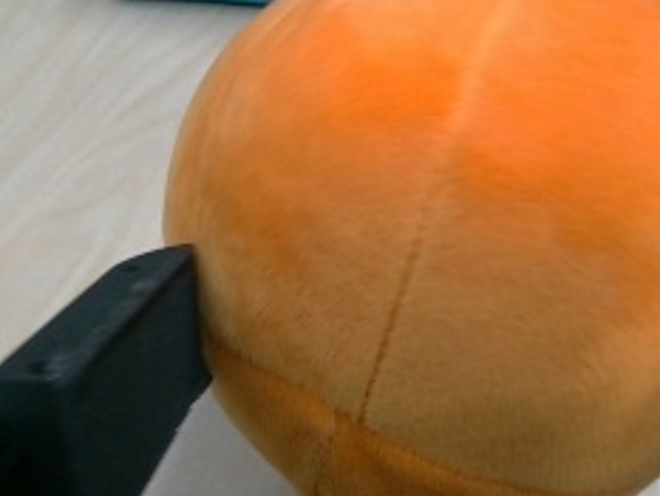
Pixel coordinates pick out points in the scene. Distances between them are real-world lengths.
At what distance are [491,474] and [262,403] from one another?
3.1 centimetres

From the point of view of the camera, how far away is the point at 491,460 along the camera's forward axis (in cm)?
6.9

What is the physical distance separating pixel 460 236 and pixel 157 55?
0.258 metres

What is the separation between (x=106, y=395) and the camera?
70mm

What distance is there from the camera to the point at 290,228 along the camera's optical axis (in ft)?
0.251

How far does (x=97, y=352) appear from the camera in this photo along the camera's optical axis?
6.8cm

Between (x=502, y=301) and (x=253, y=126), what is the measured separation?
1.58 inches

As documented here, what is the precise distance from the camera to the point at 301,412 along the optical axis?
7.7 cm

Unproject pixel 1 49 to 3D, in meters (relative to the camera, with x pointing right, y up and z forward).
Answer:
(-0.155, 0.095, 0.307)

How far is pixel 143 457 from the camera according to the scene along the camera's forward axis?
0.256 ft

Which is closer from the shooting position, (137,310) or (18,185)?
(137,310)

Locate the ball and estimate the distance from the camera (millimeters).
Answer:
(474, 205), 67 millimeters

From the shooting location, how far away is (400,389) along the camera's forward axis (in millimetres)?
70

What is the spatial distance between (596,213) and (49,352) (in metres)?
0.061

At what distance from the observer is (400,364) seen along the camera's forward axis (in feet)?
0.228

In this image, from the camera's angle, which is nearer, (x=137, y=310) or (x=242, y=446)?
(x=137, y=310)

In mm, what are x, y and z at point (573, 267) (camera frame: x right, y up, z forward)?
(28, -2, 67)

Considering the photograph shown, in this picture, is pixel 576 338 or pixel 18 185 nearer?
pixel 576 338
